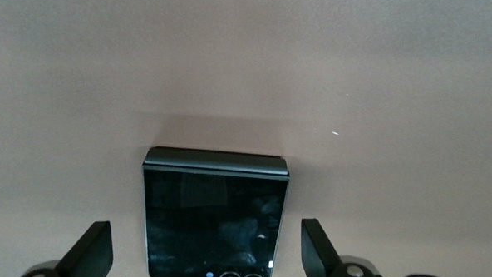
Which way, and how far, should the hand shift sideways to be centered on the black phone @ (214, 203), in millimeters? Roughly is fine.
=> 4 to the right
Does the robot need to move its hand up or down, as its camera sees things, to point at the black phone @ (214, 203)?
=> up
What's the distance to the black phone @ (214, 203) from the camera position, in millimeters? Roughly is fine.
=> 164
